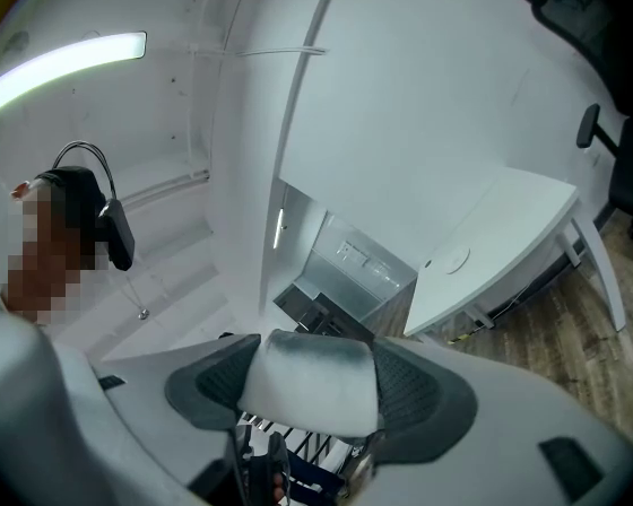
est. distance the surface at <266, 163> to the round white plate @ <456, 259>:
5.0 ft
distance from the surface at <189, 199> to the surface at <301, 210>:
7.5 ft
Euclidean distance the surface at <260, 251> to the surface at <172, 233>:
5.6 ft
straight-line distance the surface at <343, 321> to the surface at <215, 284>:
10.4 ft
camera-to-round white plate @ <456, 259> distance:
2.2 ft
